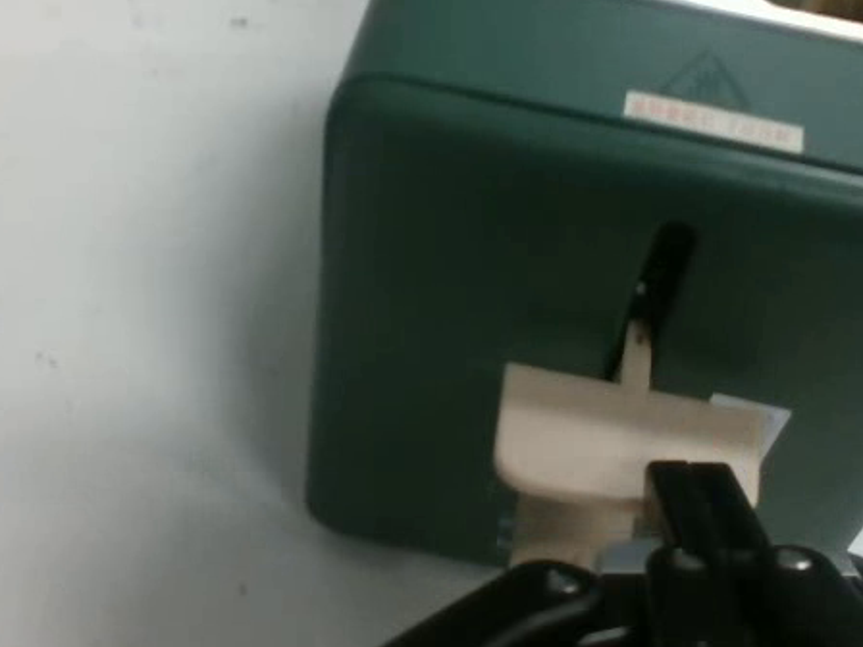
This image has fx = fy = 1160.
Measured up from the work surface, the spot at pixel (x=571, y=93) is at 15.5 cm.
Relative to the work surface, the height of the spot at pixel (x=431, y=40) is 15.5 cm.
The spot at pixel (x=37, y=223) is 0.0 cm above the work surface.
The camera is 28.0 cm above the work surface.
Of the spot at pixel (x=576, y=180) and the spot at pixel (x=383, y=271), the spot at pixel (x=576, y=180) is higher.
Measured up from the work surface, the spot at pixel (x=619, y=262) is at 13.1 cm.
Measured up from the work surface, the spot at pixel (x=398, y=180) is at 13.9 cm.
